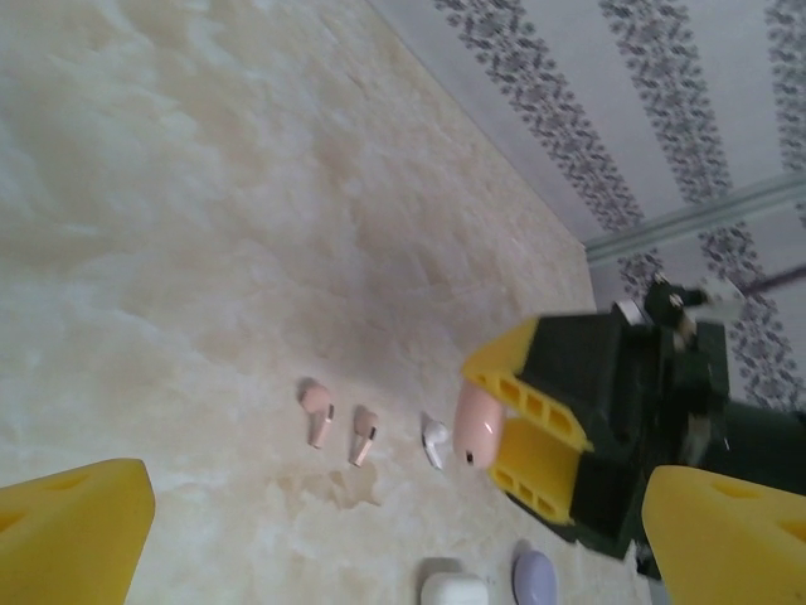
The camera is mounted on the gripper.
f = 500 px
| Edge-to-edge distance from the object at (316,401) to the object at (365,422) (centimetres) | 2 |
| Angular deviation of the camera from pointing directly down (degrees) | 57 |
